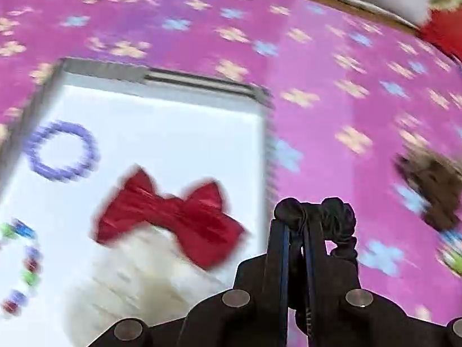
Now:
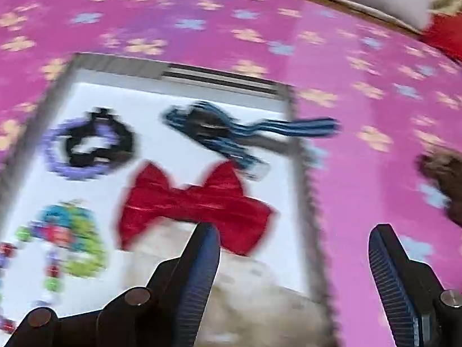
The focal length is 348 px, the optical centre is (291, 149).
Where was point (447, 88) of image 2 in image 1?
[438, 85]
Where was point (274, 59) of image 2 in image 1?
[258, 59]
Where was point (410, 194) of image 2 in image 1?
[386, 197]
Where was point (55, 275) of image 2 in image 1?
[34, 269]
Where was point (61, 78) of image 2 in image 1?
[47, 82]
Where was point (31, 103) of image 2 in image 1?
[18, 108]
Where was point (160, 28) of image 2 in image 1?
[147, 30]
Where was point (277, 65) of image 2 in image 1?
[260, 65]
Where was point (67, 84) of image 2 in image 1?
[55, 87]
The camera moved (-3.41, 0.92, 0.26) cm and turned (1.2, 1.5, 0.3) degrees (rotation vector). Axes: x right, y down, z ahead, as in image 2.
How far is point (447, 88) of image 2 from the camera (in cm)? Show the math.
Same point in image 1: (438, 85)
Lens distortion: too large to triangulate
Depth ≈ 57.4 cm
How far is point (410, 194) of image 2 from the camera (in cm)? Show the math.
Same point in image 1: (386, 197)
Lens distortion: too large to triangulate
Depth ≈ 33.4 cm
